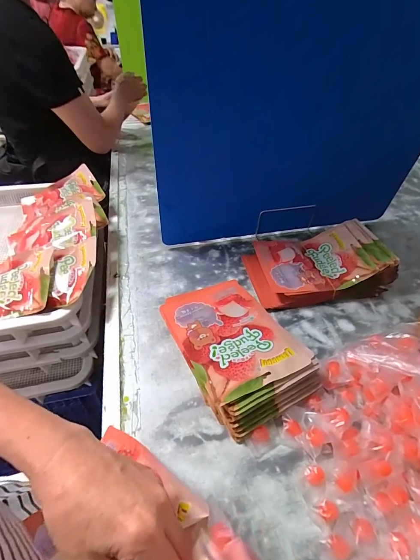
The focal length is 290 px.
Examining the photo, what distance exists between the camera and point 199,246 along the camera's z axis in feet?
2.304

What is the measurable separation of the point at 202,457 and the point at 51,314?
0.338 m

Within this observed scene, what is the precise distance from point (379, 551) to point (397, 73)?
2.195 ft

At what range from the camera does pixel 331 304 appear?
579mm

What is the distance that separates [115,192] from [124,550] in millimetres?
843

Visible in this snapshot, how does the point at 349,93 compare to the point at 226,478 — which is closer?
the point at 226,478

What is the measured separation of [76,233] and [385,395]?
24.57 inches

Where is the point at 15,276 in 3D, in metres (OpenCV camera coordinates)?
(-0.360, -0.006, 0.533)

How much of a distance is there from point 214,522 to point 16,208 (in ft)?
2.825

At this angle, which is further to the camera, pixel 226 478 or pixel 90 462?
pixel 226 478

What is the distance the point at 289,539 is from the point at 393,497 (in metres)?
0.132

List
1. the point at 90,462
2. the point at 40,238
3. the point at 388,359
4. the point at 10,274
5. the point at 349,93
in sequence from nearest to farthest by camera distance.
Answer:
the point at 90,462 < the point at 388,359 < the point at 349,93 < the point at 10,274 < the point at 40,238

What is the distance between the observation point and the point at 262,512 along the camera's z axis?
34.4 centimetres

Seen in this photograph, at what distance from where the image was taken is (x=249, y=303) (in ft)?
1.711

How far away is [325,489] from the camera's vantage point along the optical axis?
13.98 inches

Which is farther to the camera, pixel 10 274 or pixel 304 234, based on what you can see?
pixel 304 234

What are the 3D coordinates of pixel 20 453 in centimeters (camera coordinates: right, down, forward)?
(-14.2, 13.0, 21.6)

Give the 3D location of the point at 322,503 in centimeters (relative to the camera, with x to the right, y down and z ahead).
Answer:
(13.4, 26.6, 34.4)

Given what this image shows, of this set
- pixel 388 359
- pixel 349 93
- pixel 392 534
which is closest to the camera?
pixel 392 534

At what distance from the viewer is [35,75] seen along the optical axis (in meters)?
0.753

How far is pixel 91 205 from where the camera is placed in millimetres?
641

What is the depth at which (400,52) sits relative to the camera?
447mm

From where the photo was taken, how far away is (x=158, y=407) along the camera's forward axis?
0.426m
